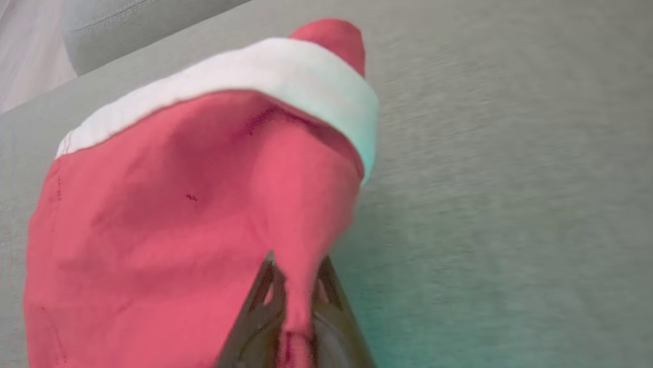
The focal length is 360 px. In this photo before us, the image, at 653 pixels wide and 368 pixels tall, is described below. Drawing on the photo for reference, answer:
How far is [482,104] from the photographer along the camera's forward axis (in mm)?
184

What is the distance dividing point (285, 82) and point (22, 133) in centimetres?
31.6

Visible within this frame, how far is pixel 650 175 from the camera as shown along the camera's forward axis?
0.490 feet

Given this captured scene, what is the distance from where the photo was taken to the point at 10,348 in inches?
6.70

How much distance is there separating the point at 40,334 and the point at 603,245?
8.66 inches

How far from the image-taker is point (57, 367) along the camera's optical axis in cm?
12.1

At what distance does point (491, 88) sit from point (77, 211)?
0.626 feet

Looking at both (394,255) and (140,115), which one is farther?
(394,255)

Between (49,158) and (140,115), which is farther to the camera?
(49,158)

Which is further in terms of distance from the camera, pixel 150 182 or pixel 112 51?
pixel 112 51

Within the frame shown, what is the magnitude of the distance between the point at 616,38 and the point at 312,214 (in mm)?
191

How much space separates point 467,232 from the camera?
152 millimetres

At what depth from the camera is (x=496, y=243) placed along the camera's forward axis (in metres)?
0.147

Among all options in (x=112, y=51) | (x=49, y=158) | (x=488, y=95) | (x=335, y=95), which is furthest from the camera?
(x=112, y=51)

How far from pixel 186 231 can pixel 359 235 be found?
7.6cm

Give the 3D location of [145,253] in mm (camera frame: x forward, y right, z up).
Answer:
(115, -62, -24)

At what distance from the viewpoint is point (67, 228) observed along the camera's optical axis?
12.5 centimetres

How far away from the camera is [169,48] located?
0.300 m

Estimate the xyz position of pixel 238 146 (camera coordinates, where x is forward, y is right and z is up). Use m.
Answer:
(0.108, -0.026, 0.011)

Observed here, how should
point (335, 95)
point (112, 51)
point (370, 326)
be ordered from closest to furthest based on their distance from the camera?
1. point (335, 95)
2. point (370, 326)
3. point (112, 51)

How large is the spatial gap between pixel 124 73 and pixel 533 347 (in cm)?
32.8

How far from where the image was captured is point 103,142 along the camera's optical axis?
0.129 meters

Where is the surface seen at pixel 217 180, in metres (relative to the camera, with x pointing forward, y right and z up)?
(0.112, -0.034, 0.001)
